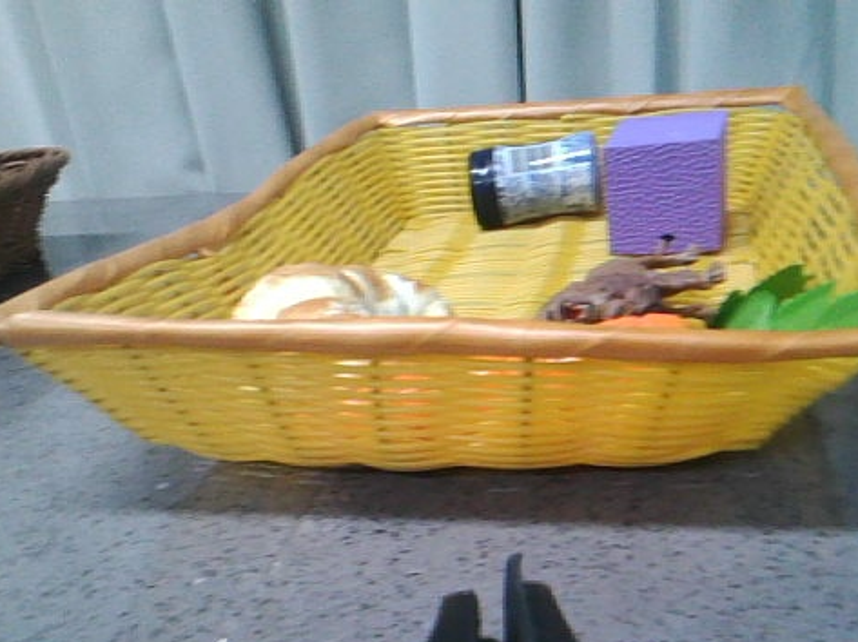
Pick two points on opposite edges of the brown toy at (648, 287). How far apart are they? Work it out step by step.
True size ≈ 6.2 cm
Edges: (560, 291), (712, 285)
Apparent size = √((712 - 560)² + (291 - 285)²) = 152 px
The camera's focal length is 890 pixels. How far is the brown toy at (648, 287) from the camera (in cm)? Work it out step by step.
Depth = focal length · true size / apparent size = 890 · 6.2 / 152 = 36.3 cm
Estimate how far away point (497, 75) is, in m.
0.71
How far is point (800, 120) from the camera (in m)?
0.49
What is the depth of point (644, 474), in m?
0.31
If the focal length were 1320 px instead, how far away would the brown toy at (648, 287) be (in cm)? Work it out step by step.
Depth = focal length · true size / apparent size = 1320 · 6.2 / 152 = 53.8 cm
